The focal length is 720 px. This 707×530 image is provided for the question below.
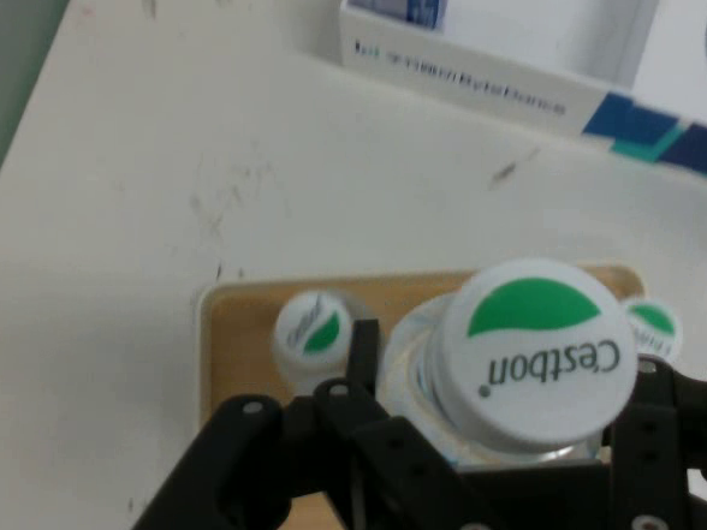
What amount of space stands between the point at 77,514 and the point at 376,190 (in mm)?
297

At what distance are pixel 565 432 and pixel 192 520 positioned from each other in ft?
0.212

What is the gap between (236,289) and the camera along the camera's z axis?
49.8 cm

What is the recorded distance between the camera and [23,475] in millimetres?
483

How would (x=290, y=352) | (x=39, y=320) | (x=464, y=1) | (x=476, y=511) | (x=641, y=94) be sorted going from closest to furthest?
1. (x=476, y=511)
2. (x=290, y=352)
3. (x=641, y=94)
4. (x=39, y=320)
5. (x=464, y=1)

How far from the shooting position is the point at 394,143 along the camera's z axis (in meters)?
0.533

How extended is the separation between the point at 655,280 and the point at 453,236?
0.141m

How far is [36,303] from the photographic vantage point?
0.510 metres

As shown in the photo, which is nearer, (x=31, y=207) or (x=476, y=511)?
(x=476, y=511)

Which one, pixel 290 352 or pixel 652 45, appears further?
pixel 652 45

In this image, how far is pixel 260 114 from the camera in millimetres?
540

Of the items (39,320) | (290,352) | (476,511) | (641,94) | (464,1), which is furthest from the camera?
(464,1)

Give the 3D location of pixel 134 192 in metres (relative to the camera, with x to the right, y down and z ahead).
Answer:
(-0.159, -0.052, 0.527)

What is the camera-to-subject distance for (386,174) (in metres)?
0.527

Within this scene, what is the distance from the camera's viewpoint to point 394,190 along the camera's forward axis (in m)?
0.524

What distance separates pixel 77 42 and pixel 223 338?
25.9 centimetres

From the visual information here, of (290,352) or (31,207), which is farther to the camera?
(31,207)

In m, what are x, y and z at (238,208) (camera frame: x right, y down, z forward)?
(-0.083, -0.041, 0.523)

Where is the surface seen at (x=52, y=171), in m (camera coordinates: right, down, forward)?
(-0.220, -0.069, 0.533)

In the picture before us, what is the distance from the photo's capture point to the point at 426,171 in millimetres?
527

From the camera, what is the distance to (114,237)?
520 millimetres

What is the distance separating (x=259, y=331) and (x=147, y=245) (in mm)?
103

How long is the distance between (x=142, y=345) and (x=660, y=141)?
0.377 meters
